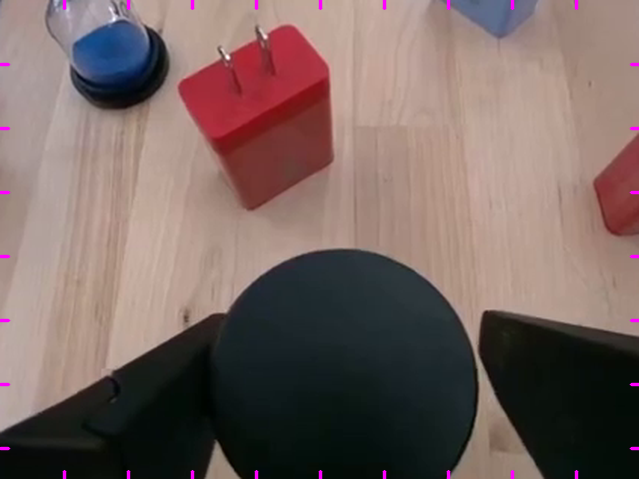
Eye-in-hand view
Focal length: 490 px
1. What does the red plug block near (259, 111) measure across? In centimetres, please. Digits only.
4.5
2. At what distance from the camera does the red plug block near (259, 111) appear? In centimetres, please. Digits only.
15.6
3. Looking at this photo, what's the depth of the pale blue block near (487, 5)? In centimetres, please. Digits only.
21.7
